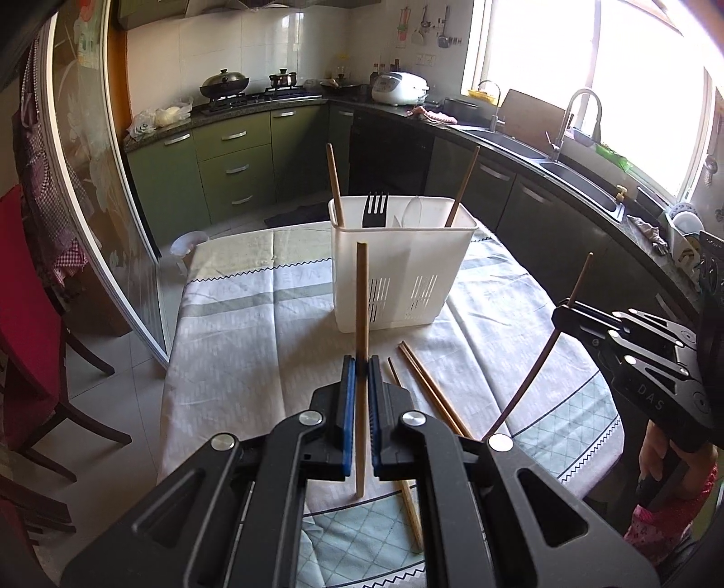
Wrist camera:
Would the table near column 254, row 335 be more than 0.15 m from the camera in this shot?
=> yep
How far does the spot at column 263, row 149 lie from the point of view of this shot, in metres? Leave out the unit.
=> 1.470
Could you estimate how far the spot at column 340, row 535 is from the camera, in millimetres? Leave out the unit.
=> 188
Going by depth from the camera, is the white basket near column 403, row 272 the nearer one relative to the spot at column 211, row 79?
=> yep
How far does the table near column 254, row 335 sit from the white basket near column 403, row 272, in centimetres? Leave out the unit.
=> 20.3
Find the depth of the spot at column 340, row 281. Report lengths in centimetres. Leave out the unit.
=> 28.3
